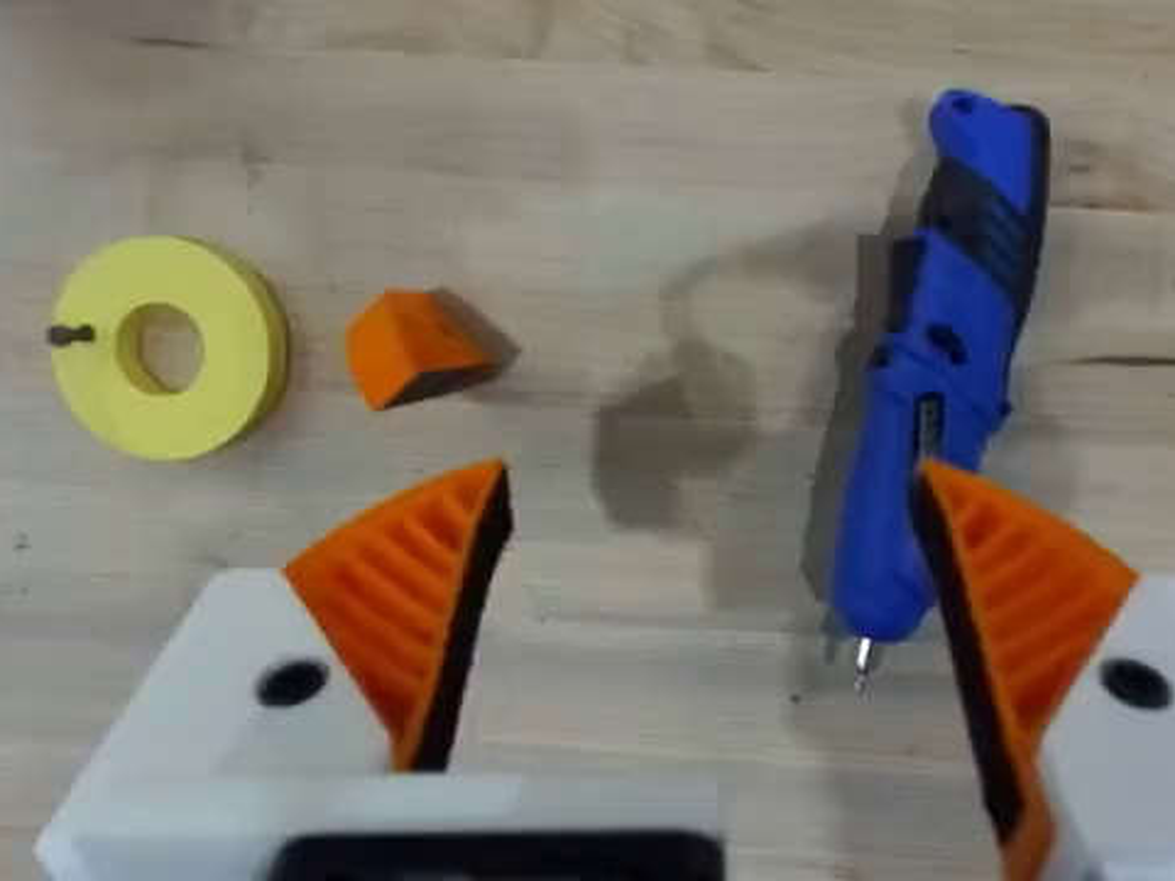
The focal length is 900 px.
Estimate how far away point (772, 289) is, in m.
0.360
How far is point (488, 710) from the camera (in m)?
0.387
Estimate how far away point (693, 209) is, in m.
0.356
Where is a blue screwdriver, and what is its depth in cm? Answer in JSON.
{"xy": [948, 368], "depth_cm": 32.1}
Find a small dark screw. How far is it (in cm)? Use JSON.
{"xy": [64, 336], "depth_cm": 34.5}
